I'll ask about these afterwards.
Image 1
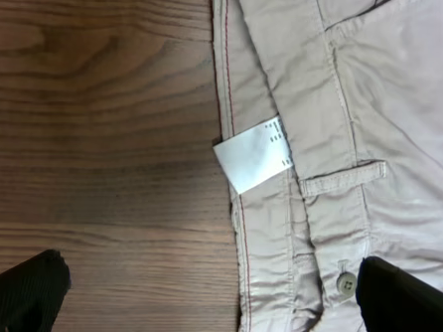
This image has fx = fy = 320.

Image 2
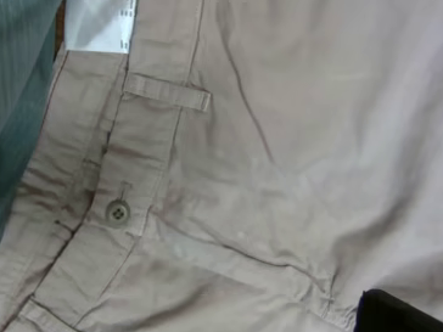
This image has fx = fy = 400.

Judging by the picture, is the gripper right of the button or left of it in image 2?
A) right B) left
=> A) right
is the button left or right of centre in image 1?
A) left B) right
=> B) right
